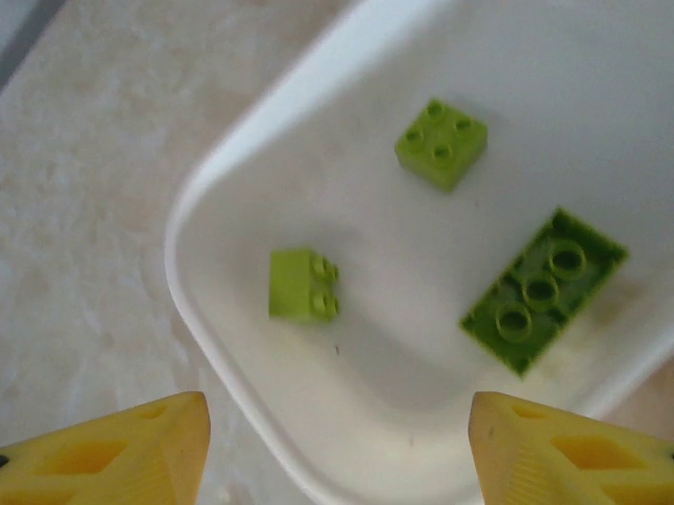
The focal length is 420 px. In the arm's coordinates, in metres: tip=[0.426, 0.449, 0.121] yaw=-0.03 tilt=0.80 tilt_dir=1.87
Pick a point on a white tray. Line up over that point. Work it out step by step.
White tray: at (211, 210)
Where the gripper would land: (411, 397)
Gap right in the picture ~ -0.075 m
Gap up in the picture ~ 0.081 m
Picture right, in the arm's axes = (cos(yaw), sin(yaw)) = (cos(-0.03), sin(-0.03)) = (1.000, -0.030)
Picture up, in the arm's axes = (-sin(yaw), cos(yaw)) = (0.030, 1.000)
Move = gap right * picture right + gap up * picture up = -0.075 * (1.000, -0.030) + 0.081 * (0.030, 1.000) = (-0.073, 0.083) m
New position = tip + move = (0.426, 0.449) + (-0.073, 0.083) = (0.353, 0.532) m
Distance to move = sqrt((-0.073)**2 + 0.083**2) = 0.111 m
Lined up before the move (within 0.02 m)? 0.111 >= 0.02, so no
